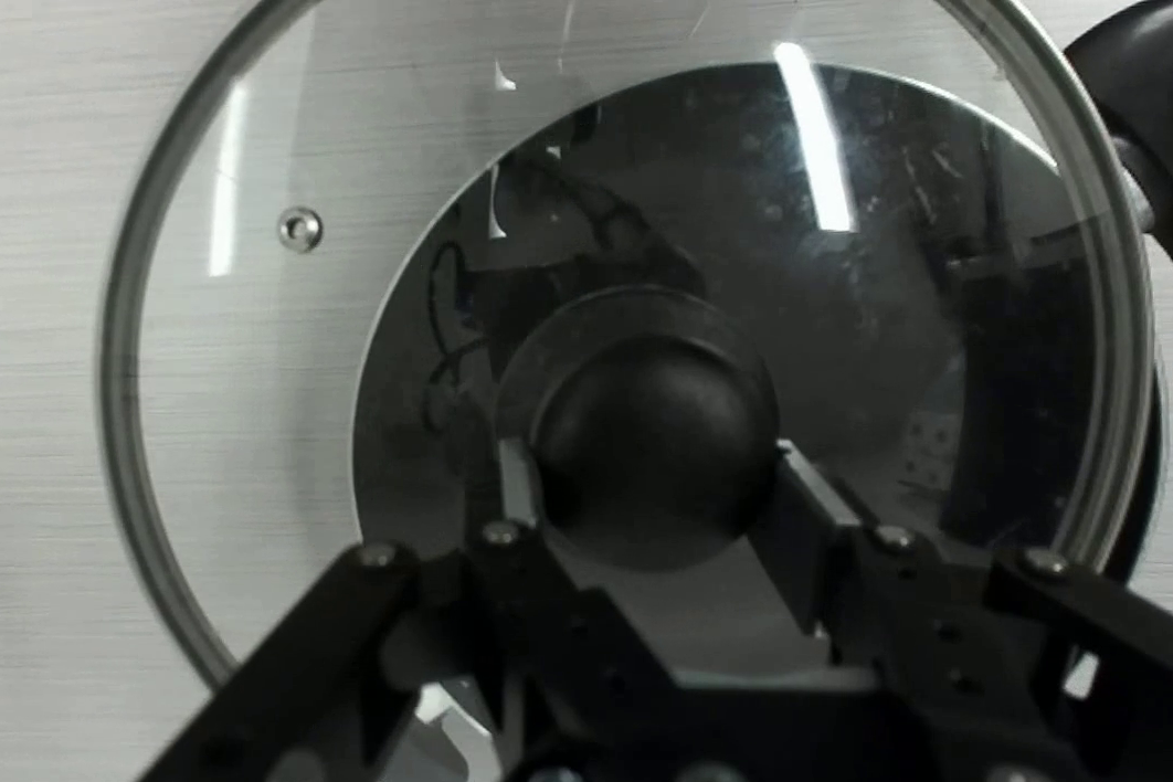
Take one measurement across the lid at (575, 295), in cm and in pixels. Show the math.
True span ~ 25.1 cm
Endpoints: (102, 360), (1131, 221)
Span in the image = sqrt((1131 - 102)**2 + (360 - 221)**2) = 1038 px
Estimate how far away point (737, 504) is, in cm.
15.3
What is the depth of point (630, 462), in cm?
15.2
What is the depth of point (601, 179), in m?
0.197
